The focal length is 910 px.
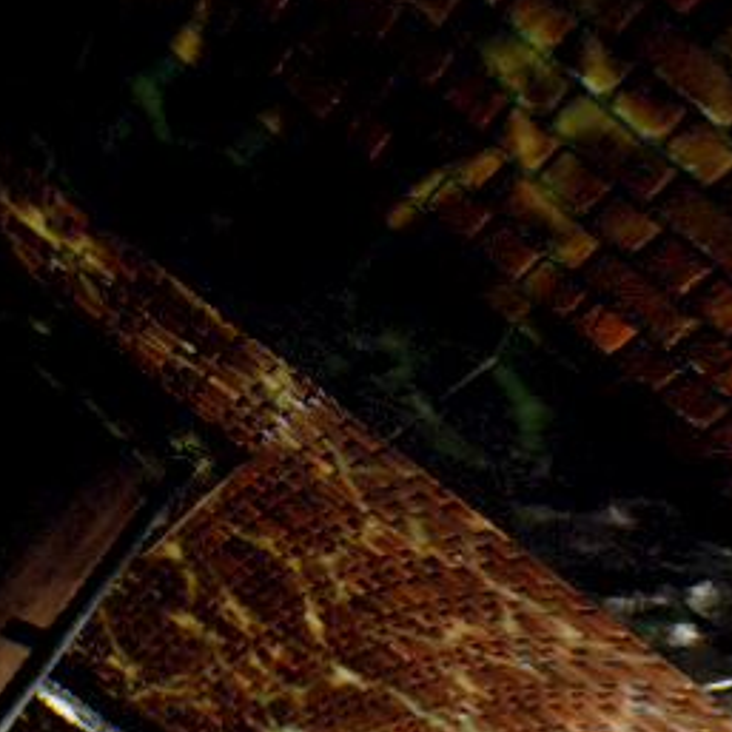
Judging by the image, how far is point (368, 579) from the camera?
4.33m

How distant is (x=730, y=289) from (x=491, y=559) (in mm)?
1604

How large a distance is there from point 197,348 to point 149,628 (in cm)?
297

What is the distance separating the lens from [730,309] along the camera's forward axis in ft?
7.16

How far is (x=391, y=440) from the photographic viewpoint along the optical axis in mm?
2717

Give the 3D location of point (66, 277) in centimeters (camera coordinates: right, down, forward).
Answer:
(-117, -36, 352)

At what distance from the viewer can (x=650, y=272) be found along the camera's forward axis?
2.19m

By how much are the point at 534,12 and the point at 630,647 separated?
92.3 inches

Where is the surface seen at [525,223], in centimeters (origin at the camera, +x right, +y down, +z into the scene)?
(39, -35, 221)

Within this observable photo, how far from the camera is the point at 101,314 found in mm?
3629

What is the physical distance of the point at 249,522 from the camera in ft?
14.8

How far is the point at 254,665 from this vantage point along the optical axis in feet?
18.3

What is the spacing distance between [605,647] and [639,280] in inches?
71.5

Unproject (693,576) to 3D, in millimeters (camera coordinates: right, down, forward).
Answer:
(891, 564, 2547)

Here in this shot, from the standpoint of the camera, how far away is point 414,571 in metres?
3.98

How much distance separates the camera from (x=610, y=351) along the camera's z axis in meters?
2.34
